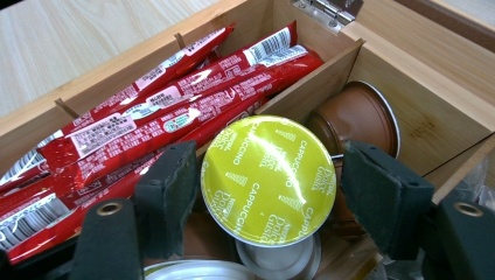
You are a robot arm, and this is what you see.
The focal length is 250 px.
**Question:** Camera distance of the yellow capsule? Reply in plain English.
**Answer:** 98 millimetres.

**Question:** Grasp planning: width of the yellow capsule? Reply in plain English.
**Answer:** Somewhere near 47 millimetres.

